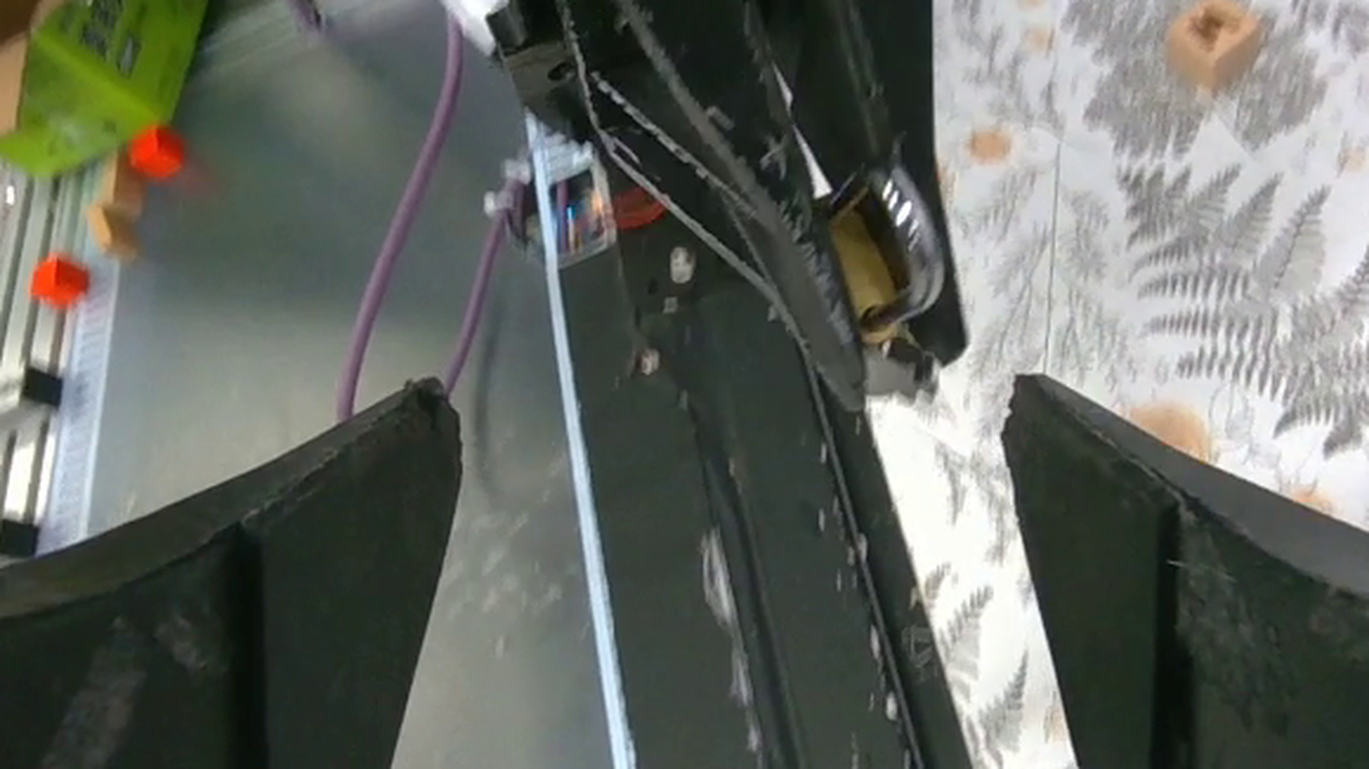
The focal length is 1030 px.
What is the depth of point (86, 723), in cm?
6.4
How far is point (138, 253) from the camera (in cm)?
72.7
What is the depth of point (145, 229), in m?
0.735
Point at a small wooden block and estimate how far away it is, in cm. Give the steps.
Pixel: (1216, 31)
Opposite edges: (1184, 12), (1244, 72)
Span in the image = √((1244 − 1184)² + (72 − 12)²) = 85 px
Physical span ≈ 4.0 cm
Depth = focal length × physical span ÷ span in the image = 1030 × 4.0 ÷ 85 = 48.5 cm
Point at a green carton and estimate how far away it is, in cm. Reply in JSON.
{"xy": [48, 67], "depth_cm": 69.3}
